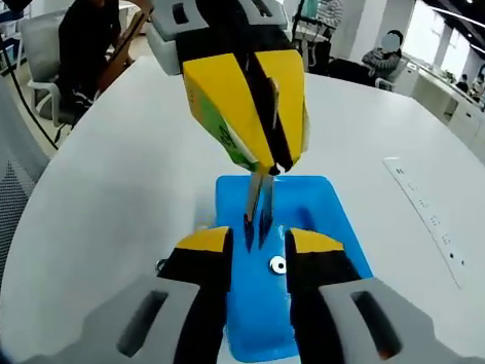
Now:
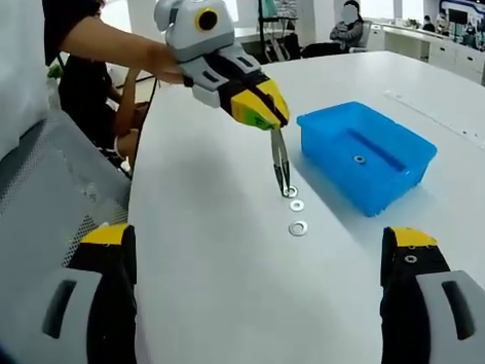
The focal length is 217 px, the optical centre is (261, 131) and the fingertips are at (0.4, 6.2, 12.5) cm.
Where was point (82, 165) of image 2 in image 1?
[4, 139]
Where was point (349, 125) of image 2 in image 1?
[305, 204]
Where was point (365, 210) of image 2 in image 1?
[233, 350]
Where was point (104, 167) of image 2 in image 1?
[26, 143]
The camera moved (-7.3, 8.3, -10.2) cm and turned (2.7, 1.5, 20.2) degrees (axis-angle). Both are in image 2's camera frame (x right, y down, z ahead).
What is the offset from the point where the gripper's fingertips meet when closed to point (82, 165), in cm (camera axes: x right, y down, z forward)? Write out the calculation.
In image 1: (4, 139)
Lens distortion: too large to triangulate
Estimated depth: about 21.9 cm
Right of the camera: about -24.3 cm
Down from the camera: about 4.5 cm
Offset = (right, down, depth) - fingertips = (-24.3, 4.5, 21.9) - (0.4, 6.2, 12.5) = (-24.7, -1.7, 9.4) cm
Between the fingers? no
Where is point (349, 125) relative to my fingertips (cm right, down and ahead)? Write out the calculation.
In image 1: (305, 204)
Lens distortion: small
Without the rotation = (305, 204) rotated by (-2.7, -1.5, -20.2) degrees = (324, 196)
Shift in y = 196 - 125 = 71 px
Pixels from centre = 196 - 131 = 65 px
Depth = (focal length * move down - pixels from centre * move ahead) / shift = (217 * 8.3 - 65 * (-10.2)) / 71 = (1801.1 - (-663)) / 71 = 2464.1 / 71 = 34.7 cm
Right of the camera: about 15.0 cm
Down from the camera: about -1.0 cm
Offset = (right, down, depth) - fingertips = (15.0, -1.0, 34.7) - (0.4, 6.2, 12.5) = (14.6, -7.2, 22.2) cm
Between the fingers? no
